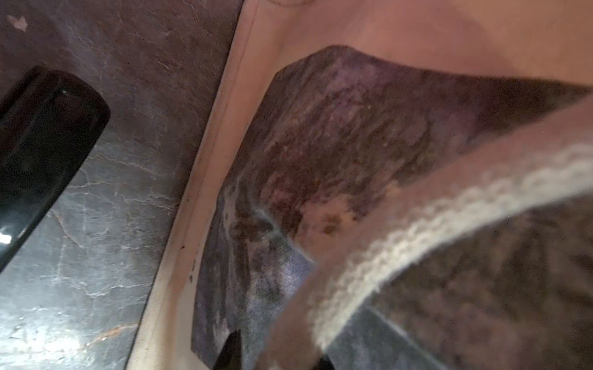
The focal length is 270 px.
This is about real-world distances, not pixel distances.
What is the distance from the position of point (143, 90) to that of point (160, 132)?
0.090 feet

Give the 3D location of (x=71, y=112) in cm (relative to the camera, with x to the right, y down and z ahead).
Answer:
(-9.7, -2.9, 10.9)

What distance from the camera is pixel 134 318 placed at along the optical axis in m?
0.188

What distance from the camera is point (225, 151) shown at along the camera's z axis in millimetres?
232

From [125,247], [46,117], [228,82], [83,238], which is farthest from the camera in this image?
[228,82]

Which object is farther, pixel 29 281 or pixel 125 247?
pixel 125 247

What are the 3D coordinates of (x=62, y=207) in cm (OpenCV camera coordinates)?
(-13.3, 1.2, 14.1)

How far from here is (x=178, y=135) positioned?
197 mm

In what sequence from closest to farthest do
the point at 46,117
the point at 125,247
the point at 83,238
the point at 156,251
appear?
the point at 46,117
the point at 83,238
the point at 125,247
the point at 156,251

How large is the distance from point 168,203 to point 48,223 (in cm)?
7.3

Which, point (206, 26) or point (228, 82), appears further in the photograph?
point (228, 82)

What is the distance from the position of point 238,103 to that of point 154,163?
0.292ft

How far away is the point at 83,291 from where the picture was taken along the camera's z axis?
156 millimetres

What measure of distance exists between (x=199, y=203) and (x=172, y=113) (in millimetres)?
70

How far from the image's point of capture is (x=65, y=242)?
14.4cm

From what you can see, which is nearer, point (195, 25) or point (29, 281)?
point (29, 281)

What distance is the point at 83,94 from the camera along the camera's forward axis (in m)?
0.113

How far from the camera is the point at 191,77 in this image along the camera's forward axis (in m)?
0.199

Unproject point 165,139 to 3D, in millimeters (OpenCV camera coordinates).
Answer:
(-95, -31, 188)

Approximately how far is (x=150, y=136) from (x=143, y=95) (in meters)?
0.025

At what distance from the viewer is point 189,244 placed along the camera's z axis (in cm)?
21.3

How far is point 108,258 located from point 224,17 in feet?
0.624

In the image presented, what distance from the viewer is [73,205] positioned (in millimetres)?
146
